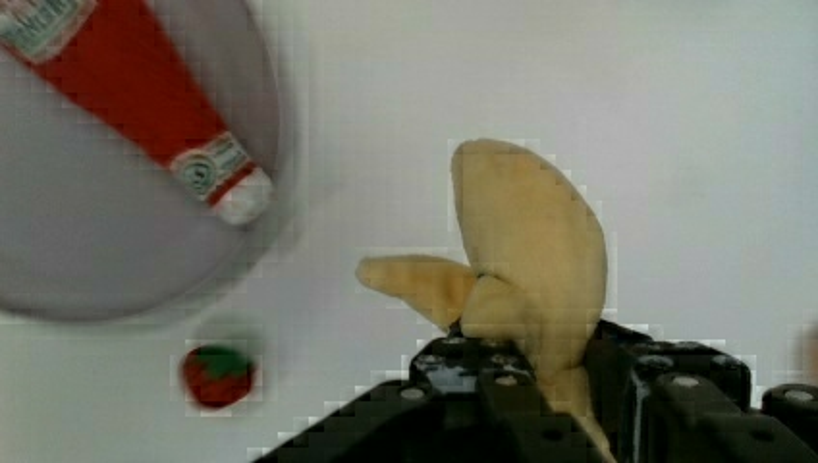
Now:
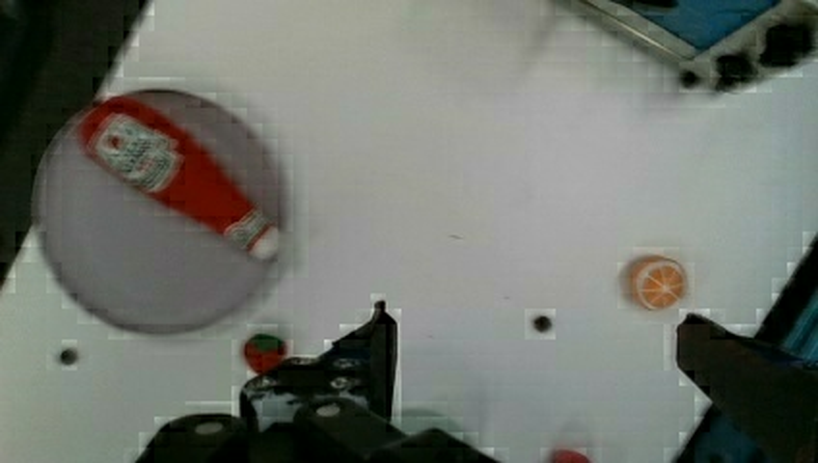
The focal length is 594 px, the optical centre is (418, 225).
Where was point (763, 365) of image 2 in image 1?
on the gripper
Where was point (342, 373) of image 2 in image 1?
on the gripper
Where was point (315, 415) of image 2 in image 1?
on the gripper
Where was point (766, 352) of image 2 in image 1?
on the gripper
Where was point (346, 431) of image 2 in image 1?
on the gripper
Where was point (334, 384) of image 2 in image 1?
on the gripper
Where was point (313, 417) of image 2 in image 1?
on the gripper
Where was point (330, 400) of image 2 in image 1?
on the gripper
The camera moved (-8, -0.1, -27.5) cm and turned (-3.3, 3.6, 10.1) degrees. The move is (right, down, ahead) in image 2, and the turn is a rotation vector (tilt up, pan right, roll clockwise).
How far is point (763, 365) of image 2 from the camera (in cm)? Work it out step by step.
Match in image 1: it moves with the camera, so can't triangulate
Depth ≈ 13.1 cm
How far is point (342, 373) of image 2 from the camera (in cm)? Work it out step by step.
Match in image 1: it moves with the camera, so can't triangulate
Depth ≈ 11.9 cm
